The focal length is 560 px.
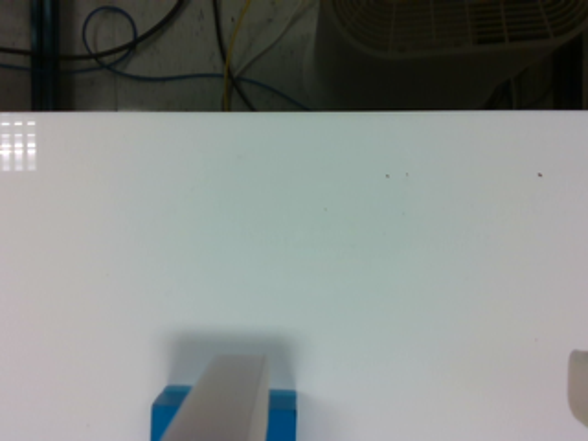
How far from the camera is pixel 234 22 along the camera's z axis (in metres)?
1.274

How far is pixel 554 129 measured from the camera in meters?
0.294

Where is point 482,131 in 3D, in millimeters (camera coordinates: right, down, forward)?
(97, -46, 294)

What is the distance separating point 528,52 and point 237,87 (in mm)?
652

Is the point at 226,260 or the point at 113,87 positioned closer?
the point at 226,260

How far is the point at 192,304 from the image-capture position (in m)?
0.297

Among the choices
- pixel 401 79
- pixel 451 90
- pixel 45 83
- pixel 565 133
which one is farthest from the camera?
pixel 45 83

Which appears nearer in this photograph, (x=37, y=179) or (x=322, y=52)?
(x=37, y=179)

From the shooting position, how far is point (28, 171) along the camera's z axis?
0.966 feet

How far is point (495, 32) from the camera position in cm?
79.9

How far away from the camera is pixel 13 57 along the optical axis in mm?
1265

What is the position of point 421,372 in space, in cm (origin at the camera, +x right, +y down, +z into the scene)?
(6.6, 8.0, 29.7)

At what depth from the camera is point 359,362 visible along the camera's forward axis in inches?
11.70

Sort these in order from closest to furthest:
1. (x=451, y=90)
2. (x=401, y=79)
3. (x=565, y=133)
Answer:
(x=565, y=133), (x=401, y=79), (x=451, y=90)

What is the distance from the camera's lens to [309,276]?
296 millimetres

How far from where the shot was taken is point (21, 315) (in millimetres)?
297

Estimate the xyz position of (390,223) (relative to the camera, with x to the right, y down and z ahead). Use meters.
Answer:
(0.050, 0.002, 0.295)

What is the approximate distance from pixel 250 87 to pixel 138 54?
262 mm

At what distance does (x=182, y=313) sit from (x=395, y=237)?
0.119 meters

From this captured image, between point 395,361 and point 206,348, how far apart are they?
10.0cm

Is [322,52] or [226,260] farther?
[322,52]

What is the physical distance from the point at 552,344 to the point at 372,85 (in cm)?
70.1

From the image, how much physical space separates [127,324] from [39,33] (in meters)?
1.171
